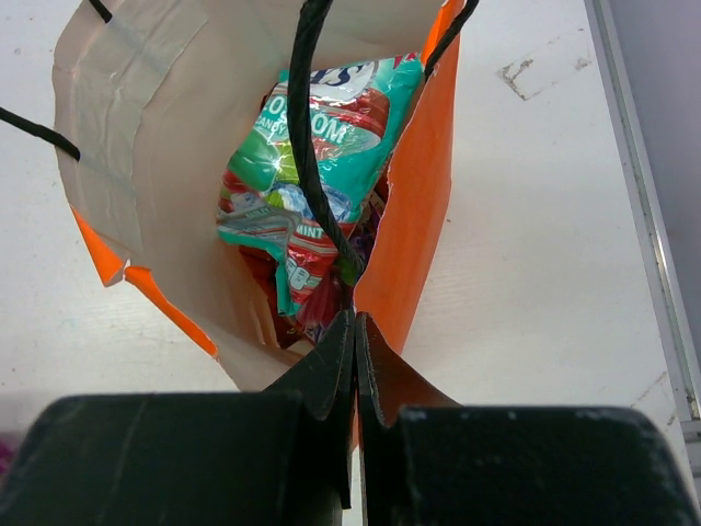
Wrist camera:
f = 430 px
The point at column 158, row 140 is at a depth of 22.5 centimetres.
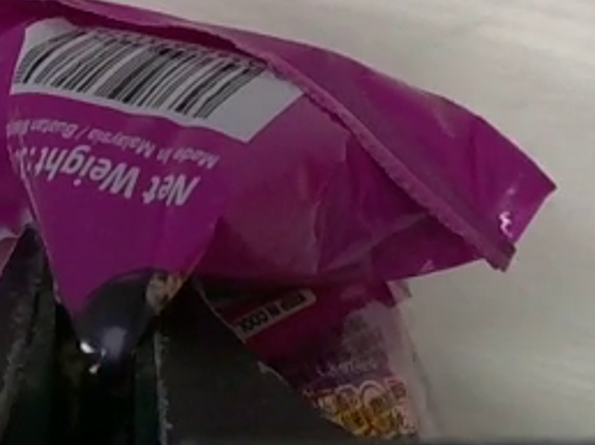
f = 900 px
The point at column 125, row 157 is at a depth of 12.1 centimetres.
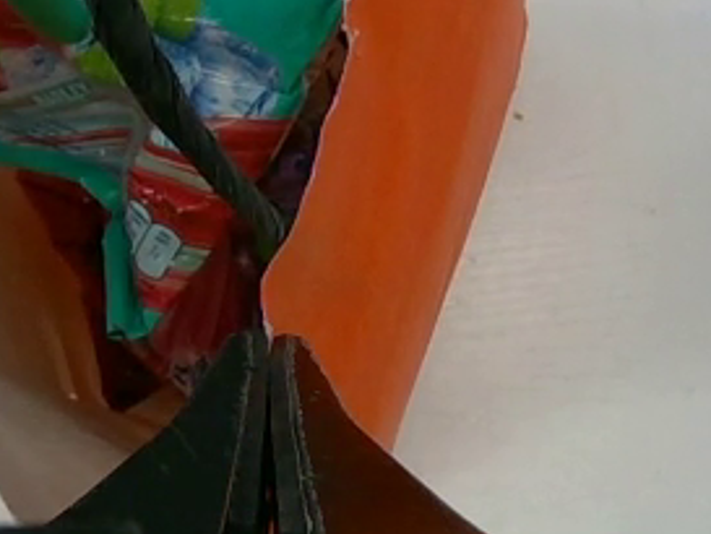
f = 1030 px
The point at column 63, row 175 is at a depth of 21.0 centimetres.
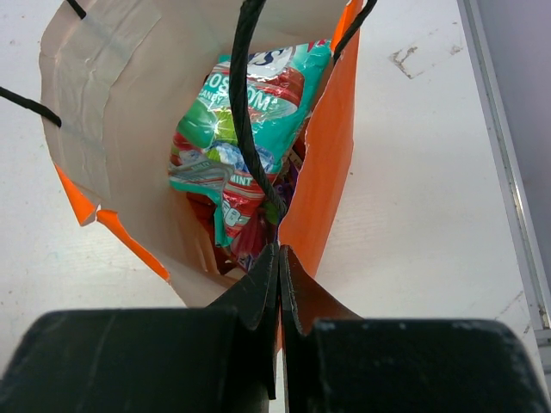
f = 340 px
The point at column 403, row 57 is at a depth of 45.1 centimetres.
